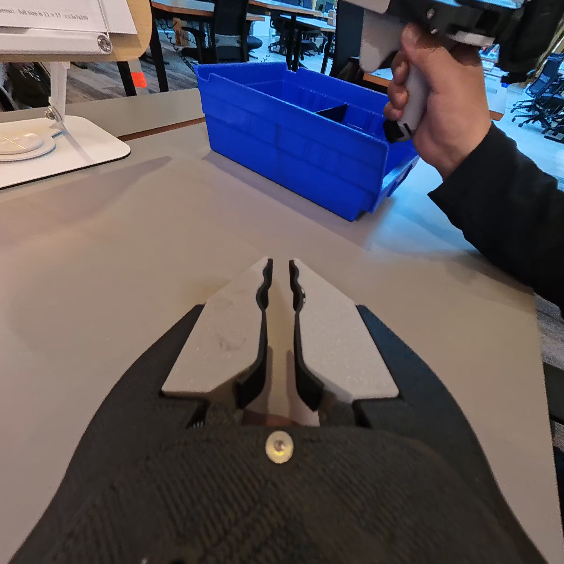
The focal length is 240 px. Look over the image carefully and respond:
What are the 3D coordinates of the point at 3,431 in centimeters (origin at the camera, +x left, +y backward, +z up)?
(15.5, -13.2, -8.4)

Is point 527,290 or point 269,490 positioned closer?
point 269,490

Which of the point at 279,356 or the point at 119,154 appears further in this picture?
the point at 119,154

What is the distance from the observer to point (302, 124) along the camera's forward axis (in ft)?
0.879

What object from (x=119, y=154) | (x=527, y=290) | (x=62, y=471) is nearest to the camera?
(x=62, y=471)

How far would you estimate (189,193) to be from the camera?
30.3 centimetres

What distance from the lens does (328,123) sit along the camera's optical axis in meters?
0.249

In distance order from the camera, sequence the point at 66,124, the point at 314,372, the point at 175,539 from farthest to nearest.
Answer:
the point at 66,124 → the point at 314,372 → the point at 175,539

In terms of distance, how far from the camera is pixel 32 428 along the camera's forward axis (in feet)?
0.442

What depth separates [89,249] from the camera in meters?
0.222

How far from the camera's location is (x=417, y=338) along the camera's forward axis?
0.698 ft

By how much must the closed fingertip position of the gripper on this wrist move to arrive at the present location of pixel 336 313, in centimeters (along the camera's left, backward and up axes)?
(-2.1, 6.2, -2.7)

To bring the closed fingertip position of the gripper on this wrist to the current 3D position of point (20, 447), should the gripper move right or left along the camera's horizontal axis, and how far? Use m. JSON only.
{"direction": "left", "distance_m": 0.142}

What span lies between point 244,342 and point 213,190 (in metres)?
0.286

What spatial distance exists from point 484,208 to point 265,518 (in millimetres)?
342

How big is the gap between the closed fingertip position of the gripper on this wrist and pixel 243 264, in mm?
95

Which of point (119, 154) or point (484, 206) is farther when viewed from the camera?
point (119, 154)

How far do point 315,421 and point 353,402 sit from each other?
0.377 ft

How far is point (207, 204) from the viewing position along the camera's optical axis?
29.4 centimetres

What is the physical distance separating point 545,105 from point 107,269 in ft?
23.139

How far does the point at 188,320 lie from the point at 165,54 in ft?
18.381

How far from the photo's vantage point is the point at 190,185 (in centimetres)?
31.4

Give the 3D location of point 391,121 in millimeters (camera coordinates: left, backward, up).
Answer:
(-131, -284, 193)

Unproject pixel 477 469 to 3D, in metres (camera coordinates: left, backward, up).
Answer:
(-0.041, -0.050, -0.040)

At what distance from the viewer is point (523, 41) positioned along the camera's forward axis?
19.7 cm

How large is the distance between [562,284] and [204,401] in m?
0.373

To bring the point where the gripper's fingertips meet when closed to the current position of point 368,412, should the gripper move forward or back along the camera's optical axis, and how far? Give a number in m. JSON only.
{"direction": "back", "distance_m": 0.093}
